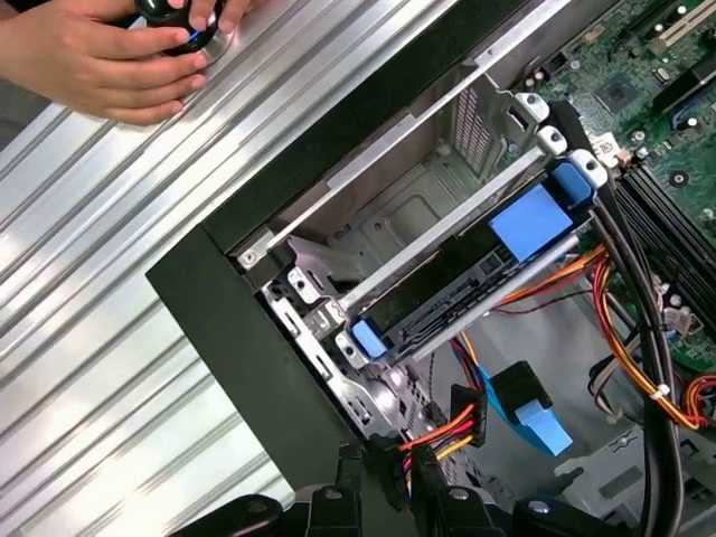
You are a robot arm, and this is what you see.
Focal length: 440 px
[request] Does the disk at (x=448, y=300) or pixel (x=677, y=256) sit farther from the camera?
[reply] Pixel (x=677, y=256)
